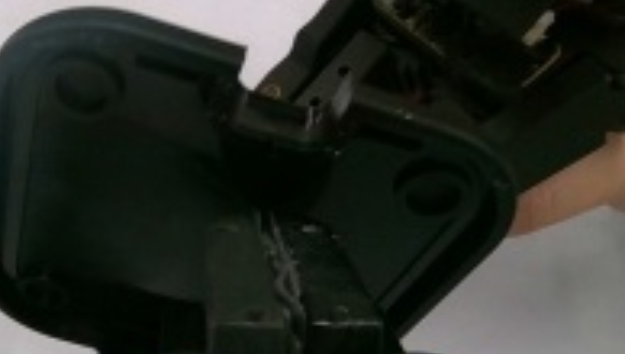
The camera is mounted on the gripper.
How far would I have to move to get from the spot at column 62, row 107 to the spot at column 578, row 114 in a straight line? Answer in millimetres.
112mm
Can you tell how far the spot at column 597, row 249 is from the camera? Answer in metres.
0.337m
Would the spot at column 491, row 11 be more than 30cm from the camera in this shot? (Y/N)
N
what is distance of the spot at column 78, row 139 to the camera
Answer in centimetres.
8.4cm
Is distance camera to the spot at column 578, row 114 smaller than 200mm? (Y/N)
Y
